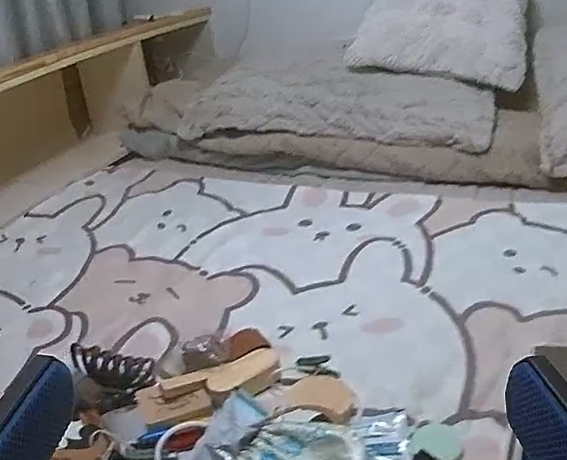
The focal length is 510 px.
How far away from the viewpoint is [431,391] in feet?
1.637

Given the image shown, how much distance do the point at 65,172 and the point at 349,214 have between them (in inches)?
28.37

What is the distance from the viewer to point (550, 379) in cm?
9.4

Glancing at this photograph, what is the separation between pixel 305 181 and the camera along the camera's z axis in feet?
3.317

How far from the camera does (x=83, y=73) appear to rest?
4.399 feet

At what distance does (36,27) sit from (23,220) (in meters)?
0.649

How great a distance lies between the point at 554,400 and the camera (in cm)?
8.8

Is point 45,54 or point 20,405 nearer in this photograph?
point 20,405

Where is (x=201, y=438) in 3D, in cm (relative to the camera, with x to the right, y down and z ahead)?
(-8.3, 21.0, 48.0)

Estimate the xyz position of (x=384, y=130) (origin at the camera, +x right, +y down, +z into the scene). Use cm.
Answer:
(19.9, -19.4, 97.8)

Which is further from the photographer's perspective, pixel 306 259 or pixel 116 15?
pixel 116 15

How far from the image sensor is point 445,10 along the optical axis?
39.30 inches

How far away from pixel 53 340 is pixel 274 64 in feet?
2.618

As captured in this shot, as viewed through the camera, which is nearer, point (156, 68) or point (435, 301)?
point (435, 301)

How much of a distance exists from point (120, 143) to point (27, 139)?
0.260 meters

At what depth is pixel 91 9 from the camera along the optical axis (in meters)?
1.427

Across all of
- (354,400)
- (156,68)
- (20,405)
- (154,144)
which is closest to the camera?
(20,405)

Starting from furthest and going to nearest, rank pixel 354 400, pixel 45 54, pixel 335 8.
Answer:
pixel 335 8, pixel 45 54, pixel 354 400

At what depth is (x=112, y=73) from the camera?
50.92 inches

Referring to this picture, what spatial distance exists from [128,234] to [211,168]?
0.281 m

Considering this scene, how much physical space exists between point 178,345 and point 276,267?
0.205 metres

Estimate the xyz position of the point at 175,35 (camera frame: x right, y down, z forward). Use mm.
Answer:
(-355, -634, 1556)

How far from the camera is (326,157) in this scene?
102.0cm
